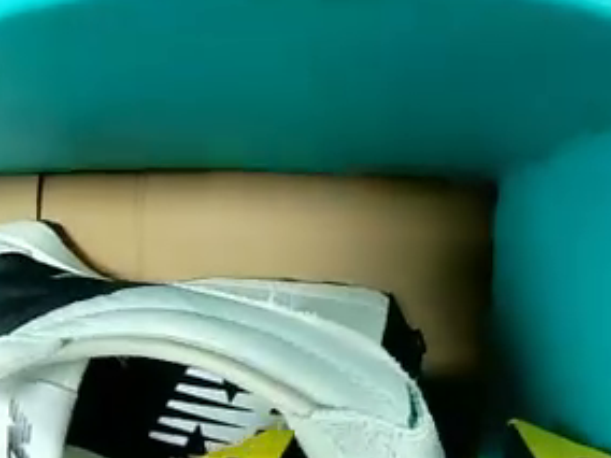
I'd like the distance from the camera to the surface at [97, 13]. Answer in centimetres. Leave out the unit.
5.7
How far from the camera would you say the shoe at pixel [160, 373] is (centimetres)? Leave out the unit.
13.4
If I'm looking through this camera, how far away is the surface at [282, 80] (centimetres)? Leave out the unit.
8.4
What is the depth value of the surface at [465, 295] (centimetres)? Leave out the unit.
17.0
How much more depth does the surface at [356, 246] have than the surface at [455, 29] (centimetres)? Leave out the unit.
11.9
In this image, which is closer: the surface at [538, 76] or the surface at [368, 280]?
surface at [538, 76]
